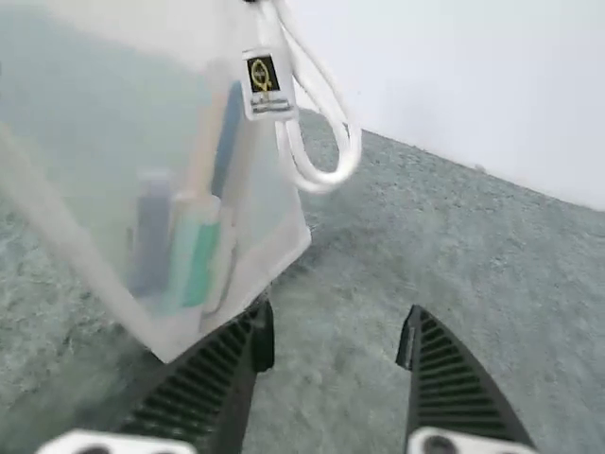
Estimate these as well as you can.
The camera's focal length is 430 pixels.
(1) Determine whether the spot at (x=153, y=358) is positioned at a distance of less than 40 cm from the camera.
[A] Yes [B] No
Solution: [A]
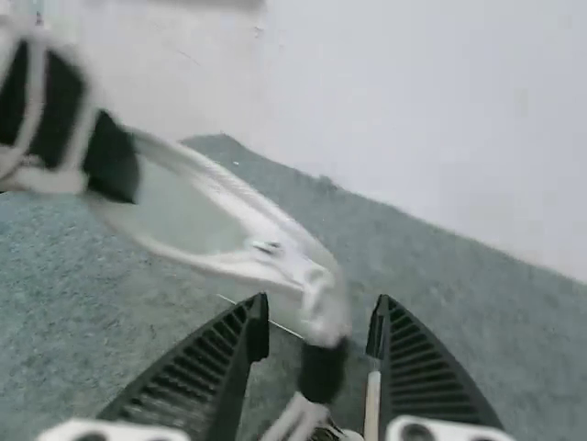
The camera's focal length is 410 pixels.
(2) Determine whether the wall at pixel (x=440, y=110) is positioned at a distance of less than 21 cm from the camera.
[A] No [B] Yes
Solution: [A]
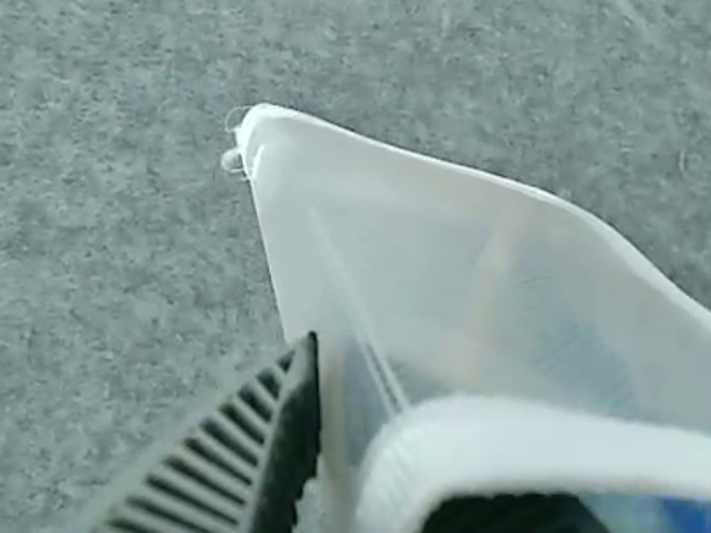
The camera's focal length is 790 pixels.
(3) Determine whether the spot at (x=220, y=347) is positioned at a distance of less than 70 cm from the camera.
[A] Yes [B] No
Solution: [A]
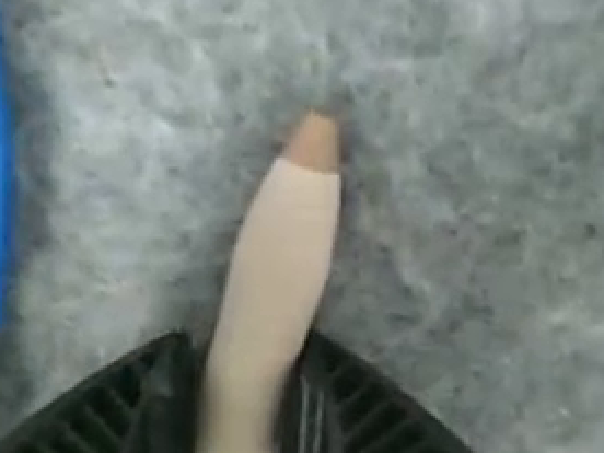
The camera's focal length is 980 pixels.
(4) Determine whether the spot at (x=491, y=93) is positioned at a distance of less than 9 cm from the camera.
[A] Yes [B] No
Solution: [B]
